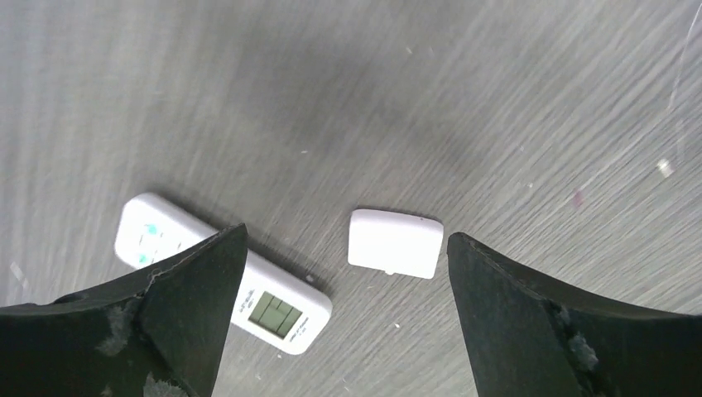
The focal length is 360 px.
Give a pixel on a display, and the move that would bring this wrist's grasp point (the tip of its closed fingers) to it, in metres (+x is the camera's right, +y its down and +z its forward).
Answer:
(276, 315), offset (-0.043, 0.052, 0.062)

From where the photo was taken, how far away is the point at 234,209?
0.692 ft

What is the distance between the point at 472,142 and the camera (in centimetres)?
16.8

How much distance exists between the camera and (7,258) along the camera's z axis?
0.27 m

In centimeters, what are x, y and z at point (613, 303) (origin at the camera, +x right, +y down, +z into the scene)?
(5.8, 2.3, 7.9)

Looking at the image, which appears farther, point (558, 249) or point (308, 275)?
point (308, 275)

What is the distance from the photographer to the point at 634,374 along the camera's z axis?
56mm

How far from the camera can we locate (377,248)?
0.20 m

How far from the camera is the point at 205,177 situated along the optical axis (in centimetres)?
20.5

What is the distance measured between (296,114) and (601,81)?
13.5cm

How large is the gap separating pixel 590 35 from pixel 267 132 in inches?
5.86

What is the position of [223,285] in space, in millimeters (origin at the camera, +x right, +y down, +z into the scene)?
(-46, 30, 125)

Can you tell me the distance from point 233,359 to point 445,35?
10.35 inches

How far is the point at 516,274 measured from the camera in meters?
0.10

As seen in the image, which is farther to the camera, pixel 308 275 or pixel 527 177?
pixel 308 275

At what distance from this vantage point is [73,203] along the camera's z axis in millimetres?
235

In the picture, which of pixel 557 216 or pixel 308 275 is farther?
pixel 308 275
